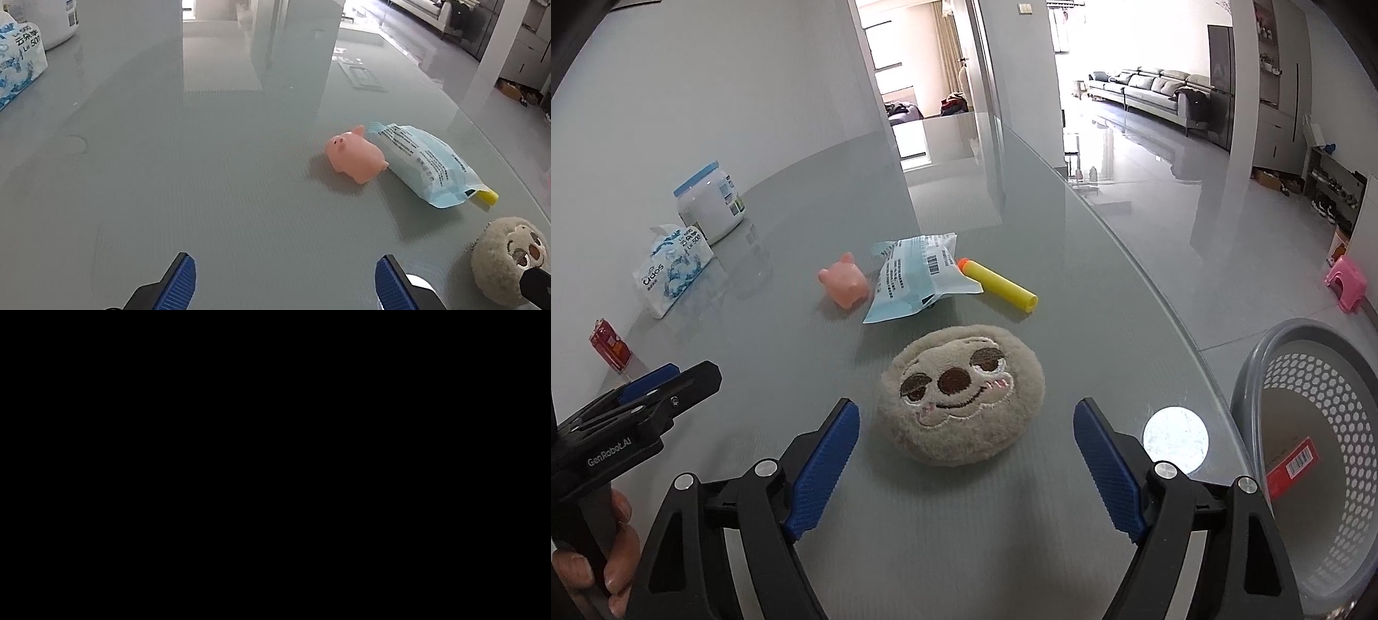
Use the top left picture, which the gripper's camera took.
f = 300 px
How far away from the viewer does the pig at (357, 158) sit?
0.223 metres

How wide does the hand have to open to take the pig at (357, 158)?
0.037 metres

